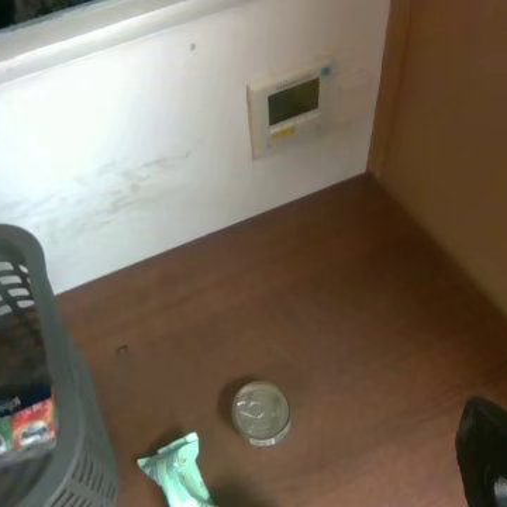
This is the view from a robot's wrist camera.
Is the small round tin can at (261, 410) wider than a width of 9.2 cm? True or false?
False
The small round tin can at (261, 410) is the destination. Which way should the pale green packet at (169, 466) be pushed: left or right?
right
